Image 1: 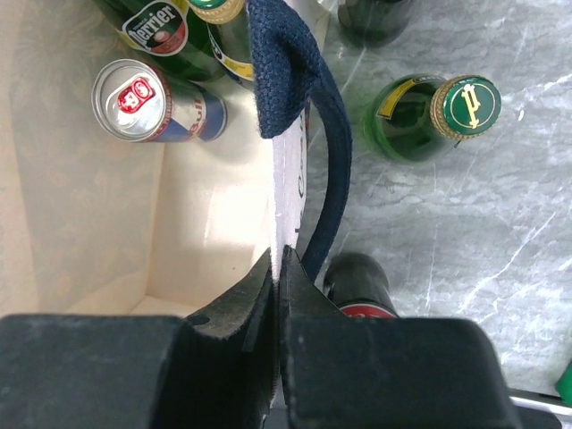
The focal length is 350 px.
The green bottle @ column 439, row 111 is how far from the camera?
16.0 centimetres
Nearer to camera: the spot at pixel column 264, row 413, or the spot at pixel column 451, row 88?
the spot at pixel column 264, row 413
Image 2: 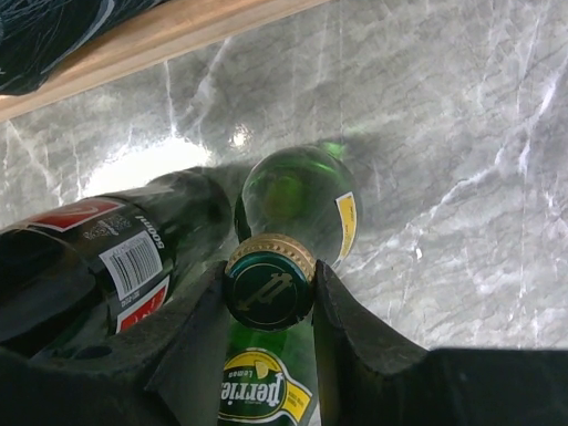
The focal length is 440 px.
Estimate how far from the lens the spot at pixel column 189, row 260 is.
23.0 centimetres
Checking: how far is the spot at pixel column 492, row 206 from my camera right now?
29.1 centimetres
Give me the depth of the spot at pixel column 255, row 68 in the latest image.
29.3 centimetres
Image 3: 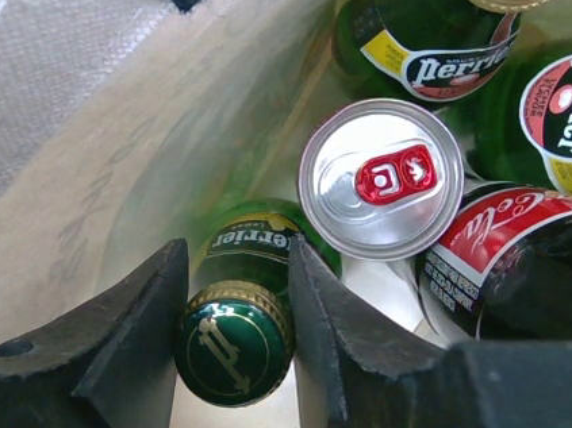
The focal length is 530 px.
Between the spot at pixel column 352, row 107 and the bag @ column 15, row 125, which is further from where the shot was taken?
the spot at pixel column 352, row 107
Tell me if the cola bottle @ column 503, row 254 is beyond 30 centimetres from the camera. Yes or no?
no
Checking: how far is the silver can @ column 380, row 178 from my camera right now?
16.8 centimetres
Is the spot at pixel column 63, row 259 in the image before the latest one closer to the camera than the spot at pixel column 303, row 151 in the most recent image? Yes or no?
yes
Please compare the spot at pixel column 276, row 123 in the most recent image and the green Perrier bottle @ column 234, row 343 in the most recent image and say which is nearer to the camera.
the green Perrier bottle @ column 234, row 343 in the most recent image
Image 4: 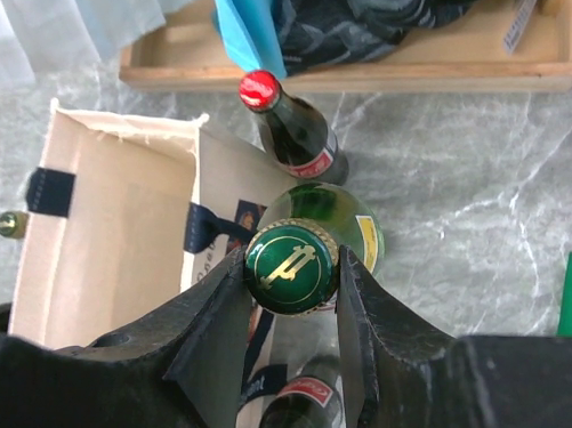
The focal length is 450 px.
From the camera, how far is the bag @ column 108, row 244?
44.9 centimetres
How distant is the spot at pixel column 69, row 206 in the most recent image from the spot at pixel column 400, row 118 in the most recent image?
38.6 centimetres
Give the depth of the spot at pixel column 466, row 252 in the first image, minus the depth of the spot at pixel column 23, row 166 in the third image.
27.8 centimetres
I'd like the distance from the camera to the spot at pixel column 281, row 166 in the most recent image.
42.0 centimetres
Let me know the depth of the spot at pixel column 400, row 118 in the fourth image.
55.7 centimetres
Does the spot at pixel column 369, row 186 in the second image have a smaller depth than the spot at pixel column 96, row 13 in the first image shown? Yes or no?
no
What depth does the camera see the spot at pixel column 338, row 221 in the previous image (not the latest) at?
17.2 centimetres
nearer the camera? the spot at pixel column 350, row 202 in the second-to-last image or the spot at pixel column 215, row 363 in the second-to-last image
the spot at pixel column 215, row 363 in the second-to-last image
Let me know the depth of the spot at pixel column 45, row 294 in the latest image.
39.7 centimetres
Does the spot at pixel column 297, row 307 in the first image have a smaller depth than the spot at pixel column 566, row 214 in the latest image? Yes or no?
yes
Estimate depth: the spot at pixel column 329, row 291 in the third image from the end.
11.4 centimetres
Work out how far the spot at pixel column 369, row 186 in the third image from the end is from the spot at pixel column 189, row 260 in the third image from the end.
13.5 centimetres
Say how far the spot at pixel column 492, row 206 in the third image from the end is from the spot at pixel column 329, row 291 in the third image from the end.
22.0 centimetres
